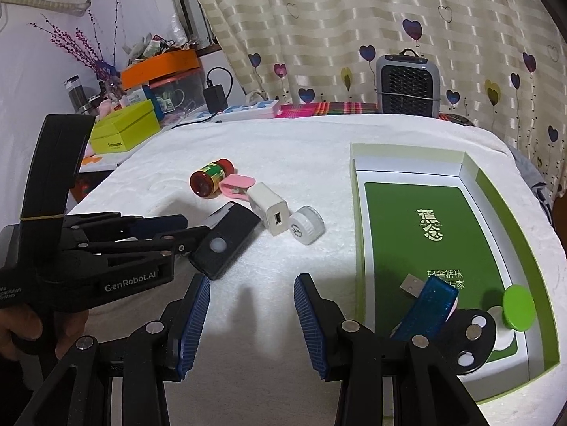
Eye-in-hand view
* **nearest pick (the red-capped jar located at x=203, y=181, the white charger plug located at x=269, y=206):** white charger plug
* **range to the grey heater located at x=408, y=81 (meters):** 0.285
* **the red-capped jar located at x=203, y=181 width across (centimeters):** 2.9
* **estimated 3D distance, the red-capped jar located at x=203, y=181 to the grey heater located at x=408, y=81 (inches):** 14.1
